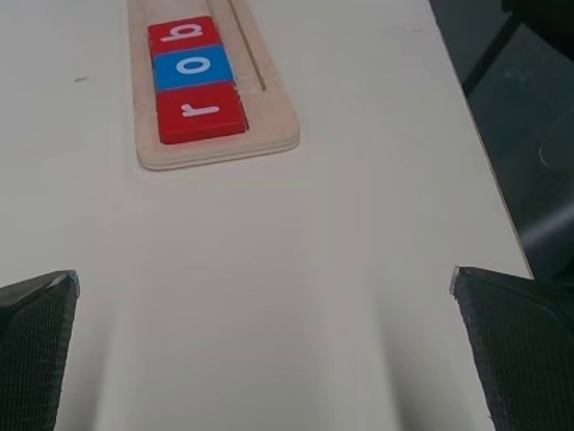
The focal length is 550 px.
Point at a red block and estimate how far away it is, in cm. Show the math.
Position in the image: (207, 111)
Opposite edges: (157, 119), (240, 106)
Size in the image = sqrt((240 - 157)^2 + (119 - 106)^2) = 84 px
Real size ≈ 3.3 cm
Depth = focal length * real size / size in the image = 550 * 3.3 / 84 = 21.6 cm
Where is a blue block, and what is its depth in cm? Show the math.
Position in the image: (202, 65)
Opposite edges: (155, 72), (227, 62)
Size in the image = sqrt((227 - 155)^2 + (72 - 62)^2) = 73 px
Real size ≈ 3.2 cm
Depth = focal length * real size / size in the image = 550 * 3.2 / 73 = 24.1 cm
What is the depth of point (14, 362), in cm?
7.5
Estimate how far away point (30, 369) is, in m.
0.080
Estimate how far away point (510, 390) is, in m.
0.085
